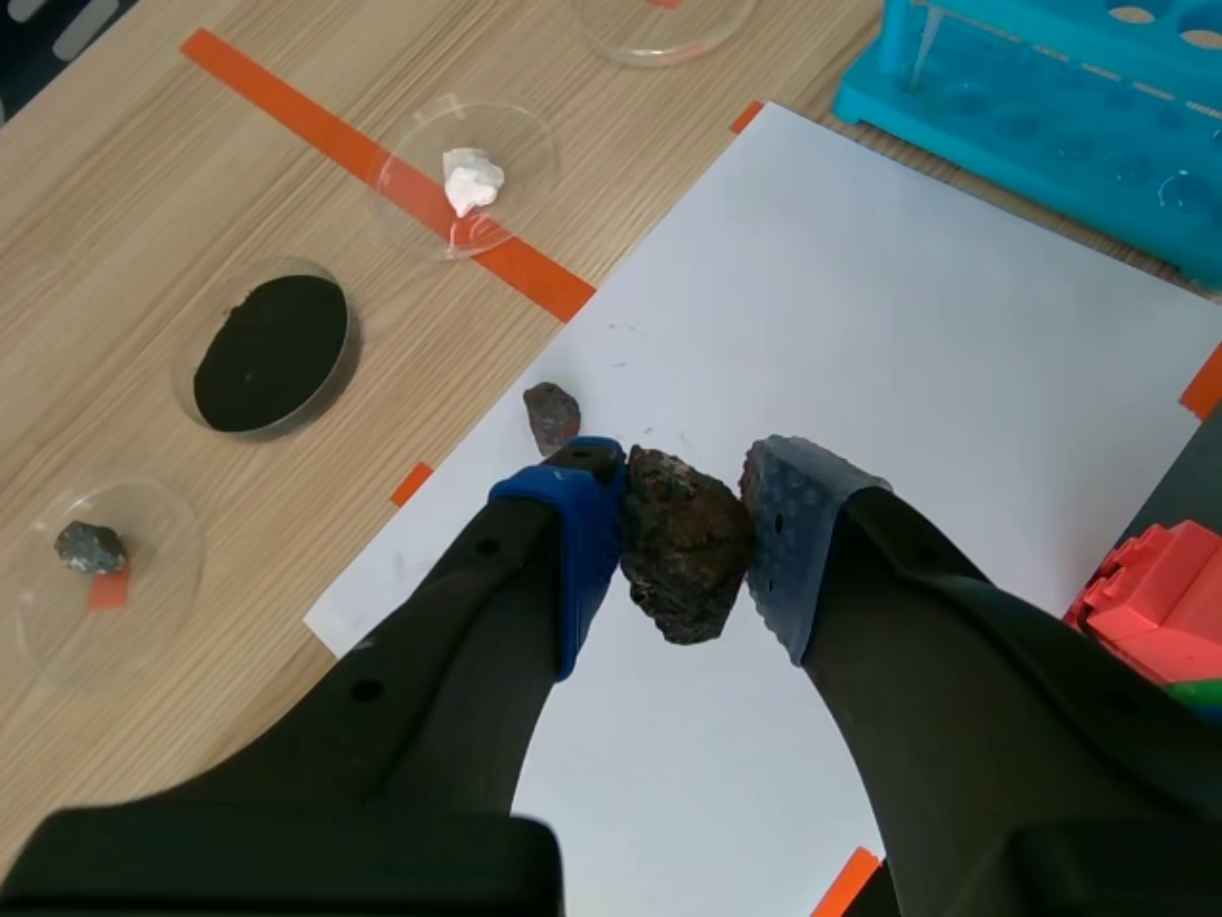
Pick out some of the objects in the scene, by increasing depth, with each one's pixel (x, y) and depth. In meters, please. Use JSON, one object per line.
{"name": "red toy brick", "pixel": [1156, 600], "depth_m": 0.217}
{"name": "white paper sheet", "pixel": [1018, 383], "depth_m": 0.266}
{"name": "blue test tube rack", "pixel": [1106, 115], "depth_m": 0.278}
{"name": "gray rock", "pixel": [83, 547], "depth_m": 0.302}
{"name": "clear petri dish", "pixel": [77, 629], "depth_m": 0.314}
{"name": "white rock", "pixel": [472, 180], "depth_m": 0.335}
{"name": "clear petri dish", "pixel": [272, 344], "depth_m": 0.340}
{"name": "clear petri dish", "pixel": [409, 203], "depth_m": 0.355}

